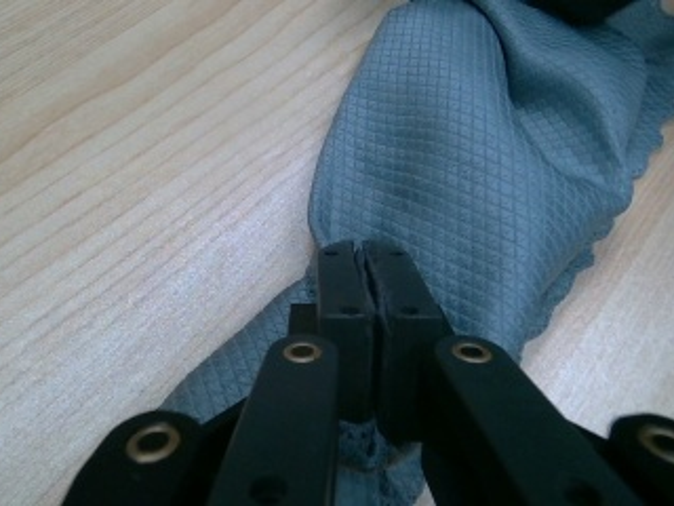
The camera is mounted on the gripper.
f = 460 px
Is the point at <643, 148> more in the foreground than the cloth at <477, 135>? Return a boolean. False
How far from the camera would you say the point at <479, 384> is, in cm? About 6.3 cm from the camera.
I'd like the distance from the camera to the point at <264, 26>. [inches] That's 6.4 in.
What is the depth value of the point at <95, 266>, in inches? I'd estimate 4.8 in.
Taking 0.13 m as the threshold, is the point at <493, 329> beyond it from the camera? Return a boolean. False
